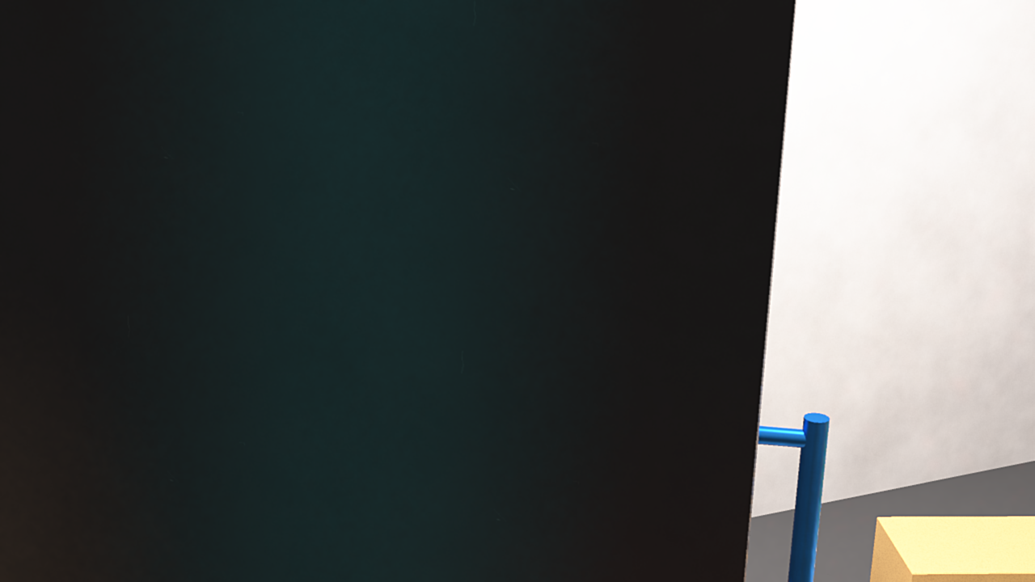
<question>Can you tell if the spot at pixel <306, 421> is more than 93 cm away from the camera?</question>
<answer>no</answer>
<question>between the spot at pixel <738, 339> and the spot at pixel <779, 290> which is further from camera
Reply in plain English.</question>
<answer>Between the spot at pixel <738, 339> and the spot at pixel <779, 290>, the greater distance from the camera belongs to the spot at pixel <779, 290>.</answer>
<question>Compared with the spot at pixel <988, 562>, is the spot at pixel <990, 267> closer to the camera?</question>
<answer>no</answer>
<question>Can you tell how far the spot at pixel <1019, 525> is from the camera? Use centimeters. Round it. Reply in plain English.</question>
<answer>The spot at pixel <1019, 525> has a depth from the camera of 141 cm.</answer>
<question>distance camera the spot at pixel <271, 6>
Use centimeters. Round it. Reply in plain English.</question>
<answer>The camera sees the spot at pixel <271, 6> at a depth of 54 cm.</answer>
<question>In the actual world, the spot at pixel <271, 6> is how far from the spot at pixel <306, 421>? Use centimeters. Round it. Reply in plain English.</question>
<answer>distance from the spot at pixel <271, 6> to the spot at pixel <306, 421> is roughly 13 cm</answer>
